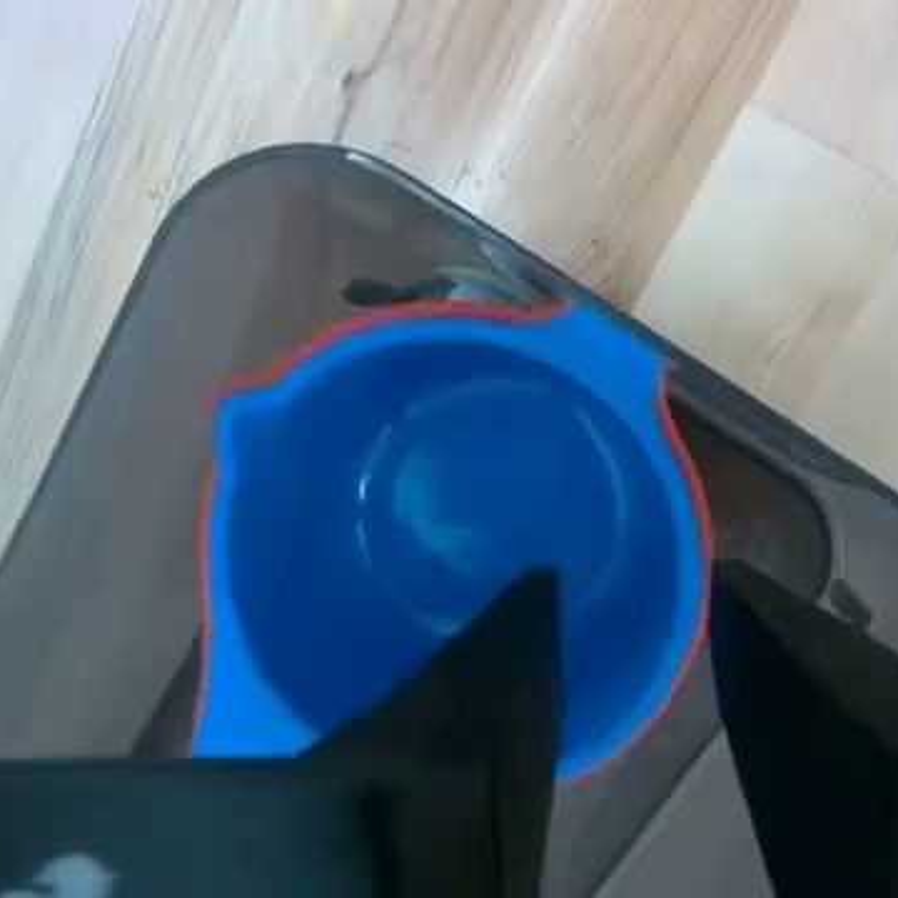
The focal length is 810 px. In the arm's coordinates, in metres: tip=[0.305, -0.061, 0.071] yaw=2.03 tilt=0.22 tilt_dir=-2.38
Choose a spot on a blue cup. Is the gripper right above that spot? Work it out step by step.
Blue cup: at (417, 540)
Going straight down, the gripper lands at: (628, 507)
Offset right in the picture: about -0.046 m
Offset up in the picture: about -0.008 m
Picture right, in the arm's axes = (cos(yaw), sin(yaw)) = (cos(2.03), sin(2.03)) = (-0.443, 0.896)
Picture up, in the arm's axes = (-sin(yaw), cos(yaw)) = (-0.896, -0.443)
Move = offset right * picture right + offset up * picture up = -0.046 * (-0.443, 0.896) + (-0.008) * (-0.896, -0.443) = (0.028, -0.038) m
New position = tip + move = (0.305, -0.061) + (0.028, -0.038) = (0.333, -0.099) m
Distance to move = sqrt(0.028^2 + (-0.038)^2) = 0.047 m
Lined up (within 0.02 m)? 0.047 >= 0.02, so no
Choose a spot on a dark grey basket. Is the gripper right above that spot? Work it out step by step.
Dark grey basket: at (128, 397)
Going straight down, the gripper lands at: (628, 507)
Offset right in the picture: about -0.121 m
Offset up in the picture: about 0.022 m
Picture right, in the arm's axes = (cos(yaw), sin(yaw)) = (cos(2.03), sin(2.03)) = (-0.443, 0.896)
Picture up, in the arm's axes = (-sin(yaw), cos(yaw)) = (-0.896, -0.443)
Move = offset right * picture right + offset up * picture up = -0.121 * (-0.443, 0.896) + 0.022 * (-0.896, -0.443) = (0.034, -0.118) m
New position = tip + move = (0.305, -0.061) + (0.034, -0.118) = (0.339, -0.179) m
Distance to move = sqrt(0.034^2 + (-0.118)^2) = 0.123 m
Lined up (within 0.02 m)? 0.123 >= 0.02, so no
